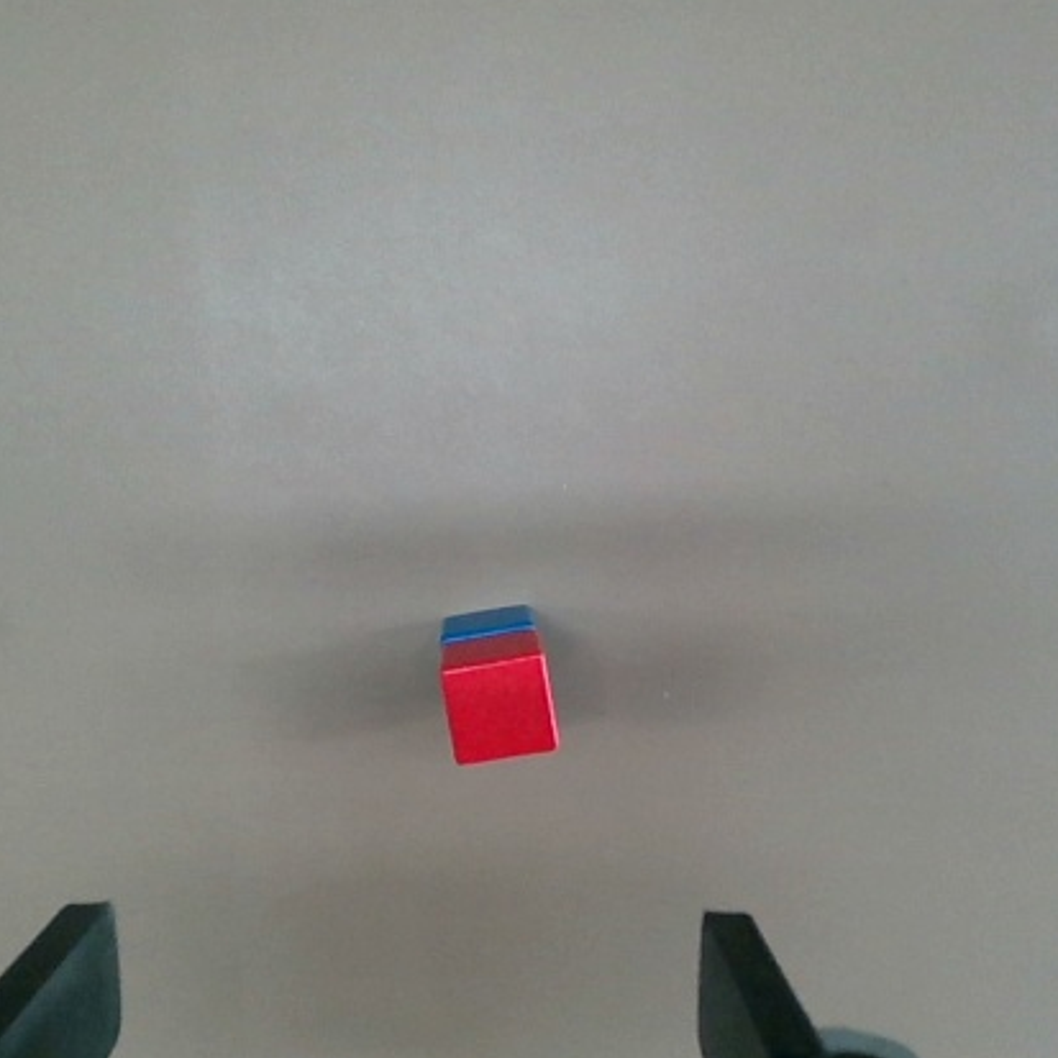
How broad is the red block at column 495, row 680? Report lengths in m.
approximately 0.048 m
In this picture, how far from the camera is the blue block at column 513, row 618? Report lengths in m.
approximately 0.531 m
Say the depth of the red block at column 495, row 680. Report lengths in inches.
approximately 18.3 in
